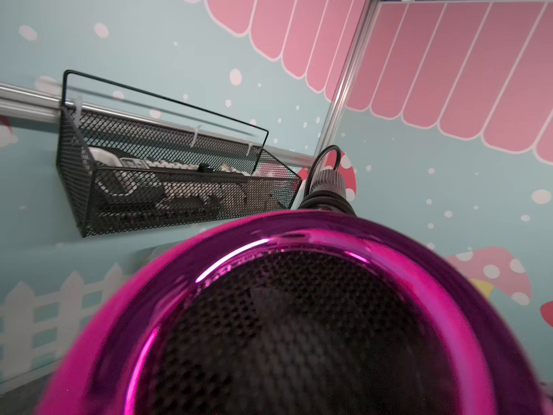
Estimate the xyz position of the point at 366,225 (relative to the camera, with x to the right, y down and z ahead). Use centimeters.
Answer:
(2.9, 0.5, 7.1)

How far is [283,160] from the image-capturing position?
2.196 feet

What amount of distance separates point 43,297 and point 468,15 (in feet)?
3.53

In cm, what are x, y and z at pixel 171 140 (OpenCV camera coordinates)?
(-18.3, -11.1, 42.6)

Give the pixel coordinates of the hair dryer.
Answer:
(304, 305)

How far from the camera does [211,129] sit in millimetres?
514

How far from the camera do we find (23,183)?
0.35 meters

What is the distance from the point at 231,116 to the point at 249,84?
82 mm

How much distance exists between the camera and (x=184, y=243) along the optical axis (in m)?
0.07

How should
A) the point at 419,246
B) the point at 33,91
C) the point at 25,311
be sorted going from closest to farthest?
1. the point at 419,246
2. the point at 33,91
3. the point at 25,311

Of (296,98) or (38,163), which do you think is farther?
(296,98)

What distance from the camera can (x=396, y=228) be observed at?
0.68m

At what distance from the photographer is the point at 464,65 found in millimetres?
554

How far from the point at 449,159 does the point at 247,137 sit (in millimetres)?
544

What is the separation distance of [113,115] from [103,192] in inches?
5.95

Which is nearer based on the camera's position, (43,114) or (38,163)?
(43,114)

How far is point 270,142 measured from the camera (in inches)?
25.82

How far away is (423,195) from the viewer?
63.1cm
